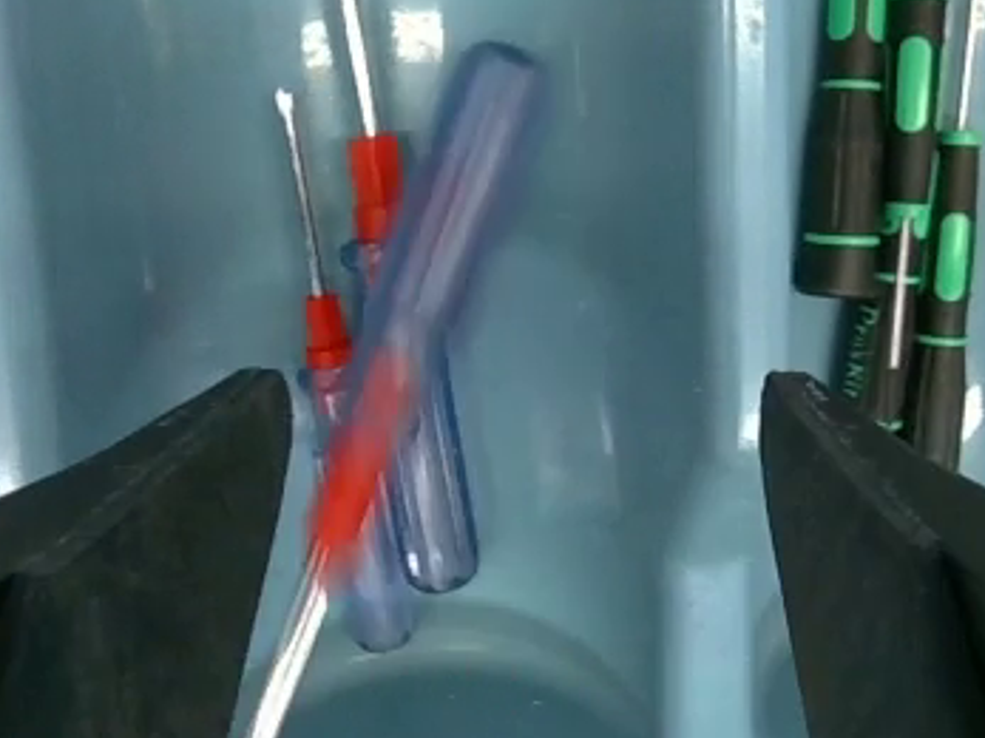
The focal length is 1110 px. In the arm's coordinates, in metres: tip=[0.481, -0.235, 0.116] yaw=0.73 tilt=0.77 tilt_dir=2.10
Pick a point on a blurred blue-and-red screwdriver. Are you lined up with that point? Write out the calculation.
Blurred blue-and-red screwdriver: pixel (407, 339)
Where the gripper would land if lowered straight down: (460, 295)
Gap right in the picture ≈ -0.011 m
Gap up in the picture ≈ -0.009 m
Picture right, in the arm's axes = (cos(yaw), sin(yaw)) = (cos(0.73), sin(0.73)) = (0.745, 0.667)
Picture up, in the arm's axes = (-sin(yaw), cos(yaw)) = (-0.667, 0.745)
Move = gap right × picture right + gap up × picture up = -0.011 × (0.745, 0.667) + (-0.009) × (-0.667, 0.745) = (-0.002, -0.014) m
Target = tip + move = (0.481, -0.235) + (-0.002, -0.014) = (0.479, -0.249) m
Distance to move = √((-0.002)² + (-0.014)²) = 0.014 m
Lined up (within 0.02 m)? 0.014 < 0.02, so yes
